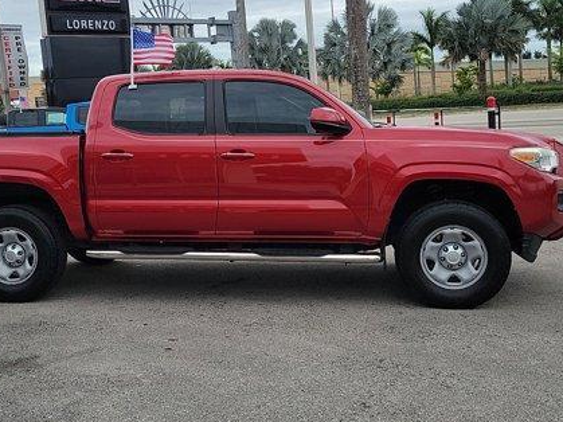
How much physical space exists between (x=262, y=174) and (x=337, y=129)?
0.67 meters

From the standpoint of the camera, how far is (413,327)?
5.37 m

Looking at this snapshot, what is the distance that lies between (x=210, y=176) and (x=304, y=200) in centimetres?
76

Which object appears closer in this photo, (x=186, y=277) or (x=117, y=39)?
(x=186, y=277)

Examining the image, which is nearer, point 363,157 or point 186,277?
point 363,157

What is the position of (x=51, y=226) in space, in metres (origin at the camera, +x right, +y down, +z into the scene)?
(-1.93, 0.13, 6.19)

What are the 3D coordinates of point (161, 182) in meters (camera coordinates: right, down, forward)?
(-0.95, -0.23, 5.89)

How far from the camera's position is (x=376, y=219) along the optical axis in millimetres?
5780

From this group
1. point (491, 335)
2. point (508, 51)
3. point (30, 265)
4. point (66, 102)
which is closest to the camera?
point (491, 335)

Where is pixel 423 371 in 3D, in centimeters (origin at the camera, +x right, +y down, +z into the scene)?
(84, 95, 450)

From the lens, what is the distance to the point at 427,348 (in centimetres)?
491

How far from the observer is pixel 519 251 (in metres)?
6.02

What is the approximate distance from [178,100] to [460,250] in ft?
8.31

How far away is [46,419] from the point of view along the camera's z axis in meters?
3.90

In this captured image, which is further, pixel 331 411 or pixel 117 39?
pixel 117 39

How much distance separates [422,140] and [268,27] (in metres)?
55.5

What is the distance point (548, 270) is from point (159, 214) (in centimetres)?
364

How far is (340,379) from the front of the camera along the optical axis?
4.40 m

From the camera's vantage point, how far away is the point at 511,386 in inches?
168

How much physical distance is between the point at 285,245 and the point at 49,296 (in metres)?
2.19

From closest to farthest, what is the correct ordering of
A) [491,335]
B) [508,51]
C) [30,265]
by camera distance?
[491,335] < [30,265] < [508,51]

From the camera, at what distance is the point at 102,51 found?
21495mm

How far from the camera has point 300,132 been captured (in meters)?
5.86
